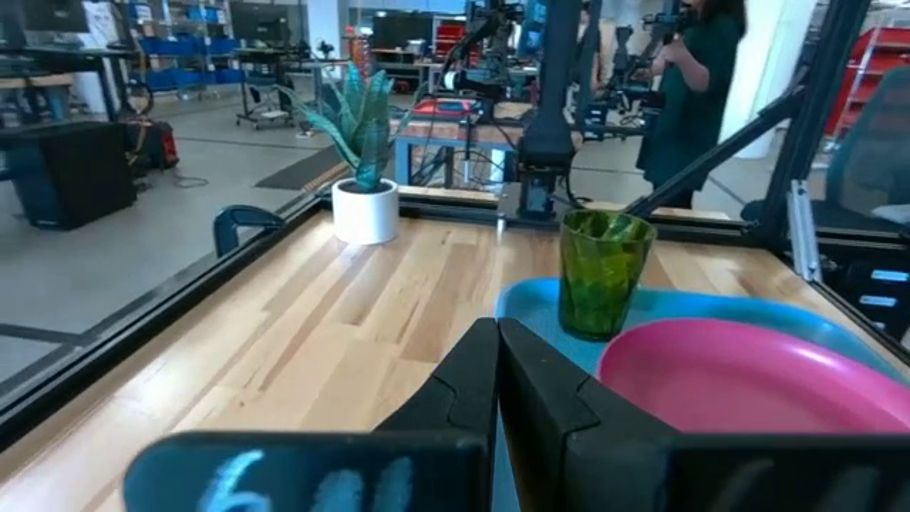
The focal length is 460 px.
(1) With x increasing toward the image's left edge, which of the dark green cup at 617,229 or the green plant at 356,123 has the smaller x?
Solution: The dark green cup
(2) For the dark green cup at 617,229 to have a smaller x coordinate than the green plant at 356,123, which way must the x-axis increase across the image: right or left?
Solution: Left
